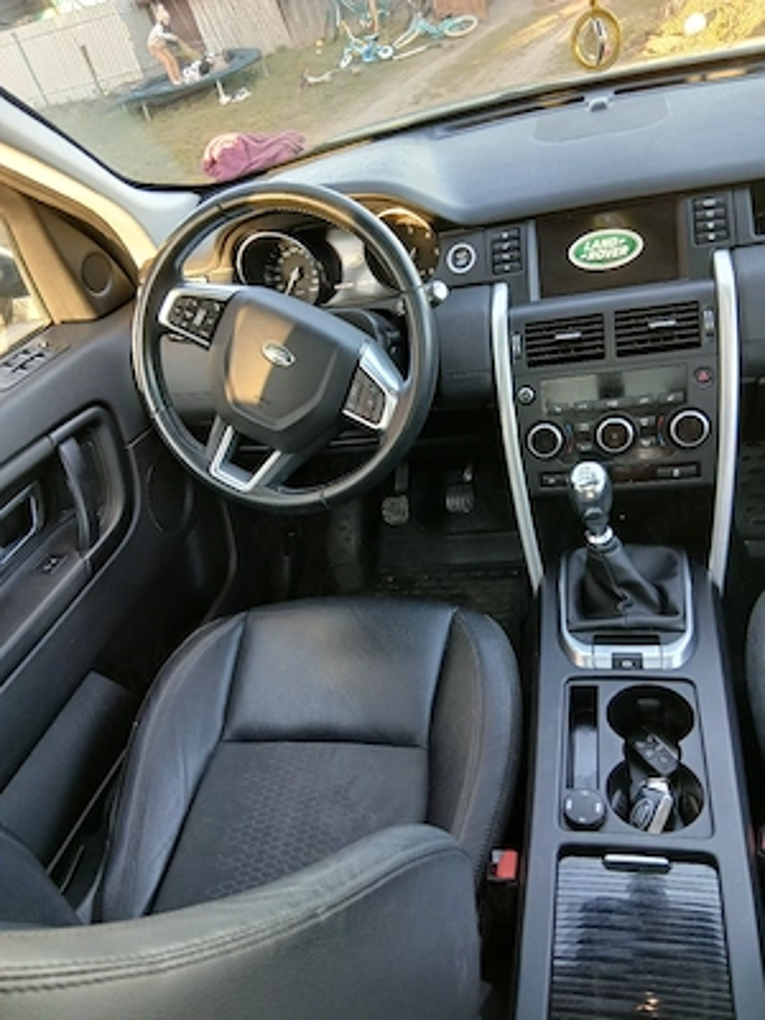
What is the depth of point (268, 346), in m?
0.88
